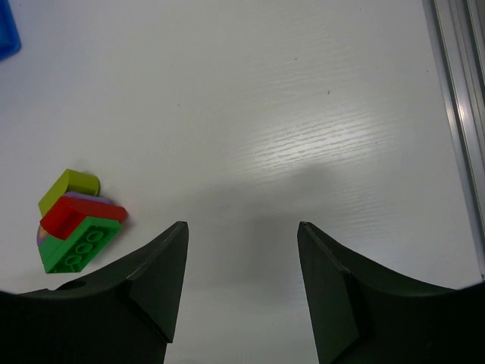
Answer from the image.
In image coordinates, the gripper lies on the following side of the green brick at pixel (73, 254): right.
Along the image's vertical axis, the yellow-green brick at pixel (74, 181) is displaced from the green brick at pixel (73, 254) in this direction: up.
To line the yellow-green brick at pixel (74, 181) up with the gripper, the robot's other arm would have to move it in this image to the right.
